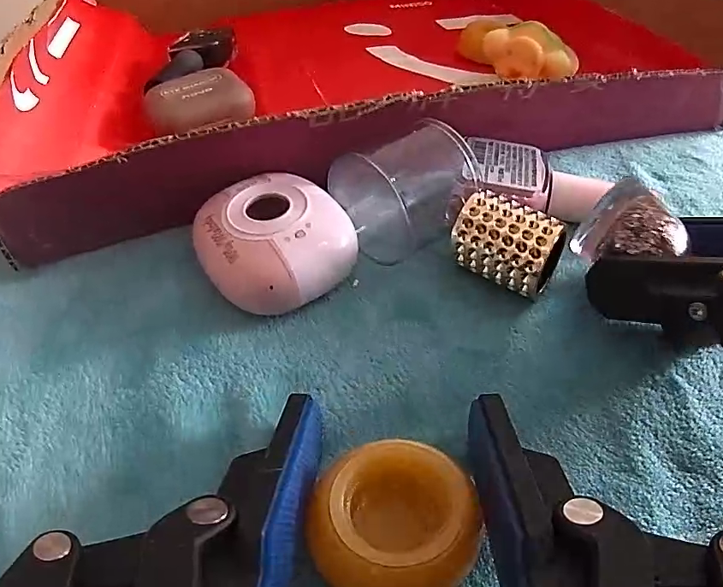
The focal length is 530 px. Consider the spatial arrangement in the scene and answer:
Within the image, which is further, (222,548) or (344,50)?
(344,50)

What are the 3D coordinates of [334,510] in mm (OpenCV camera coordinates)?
(-6, 42, 96)

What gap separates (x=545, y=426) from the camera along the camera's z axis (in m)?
0.13

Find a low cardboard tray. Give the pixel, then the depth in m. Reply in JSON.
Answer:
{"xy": [363, 133], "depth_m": 0.172}

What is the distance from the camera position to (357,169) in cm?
16.2

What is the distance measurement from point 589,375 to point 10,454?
0.17m

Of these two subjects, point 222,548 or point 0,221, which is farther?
point 0,221

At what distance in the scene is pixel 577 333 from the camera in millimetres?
147

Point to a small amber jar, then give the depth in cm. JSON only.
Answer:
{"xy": [394, 539], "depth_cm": 9.8}

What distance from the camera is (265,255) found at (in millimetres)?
144

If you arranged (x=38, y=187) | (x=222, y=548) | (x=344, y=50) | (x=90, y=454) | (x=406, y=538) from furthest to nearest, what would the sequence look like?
(x=344, y=50) → (x=38, y=187) → (x=90, y=454) → (x=406, y=538) → (x=222, y=548)

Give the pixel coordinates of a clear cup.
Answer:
(405,189)

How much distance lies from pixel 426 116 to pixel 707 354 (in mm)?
122

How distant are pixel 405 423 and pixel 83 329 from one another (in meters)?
0.11

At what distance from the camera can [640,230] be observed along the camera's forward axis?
0.14 m

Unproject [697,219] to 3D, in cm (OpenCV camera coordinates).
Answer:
(10.8, -2.3, 14.4)

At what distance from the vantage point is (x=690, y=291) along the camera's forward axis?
11.4cm

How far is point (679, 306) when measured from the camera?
0.380 ft

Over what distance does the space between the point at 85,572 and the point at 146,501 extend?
0.05m

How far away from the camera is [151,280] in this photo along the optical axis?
16.8cm
